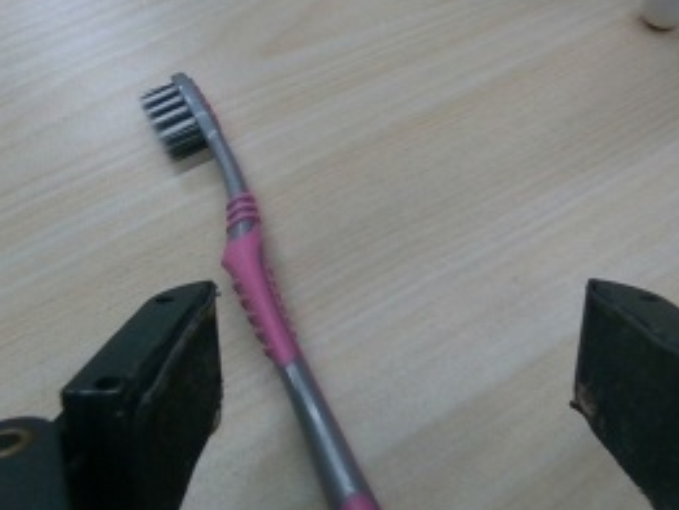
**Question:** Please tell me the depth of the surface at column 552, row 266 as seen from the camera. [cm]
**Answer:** Approximately 14.3 centimeters.

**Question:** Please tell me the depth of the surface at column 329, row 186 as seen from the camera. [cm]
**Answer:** Approximately 16.3 centimeters.

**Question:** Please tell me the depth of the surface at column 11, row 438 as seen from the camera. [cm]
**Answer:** Approximately 6.4 centimeters.

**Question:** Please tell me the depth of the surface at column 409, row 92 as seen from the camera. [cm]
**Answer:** Approximately 17.9 centimeters.

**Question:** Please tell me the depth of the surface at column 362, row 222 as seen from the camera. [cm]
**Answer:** Approximately 15.6 centimeters.

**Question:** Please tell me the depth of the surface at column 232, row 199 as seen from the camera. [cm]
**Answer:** Approximately 15.6 centimeters.

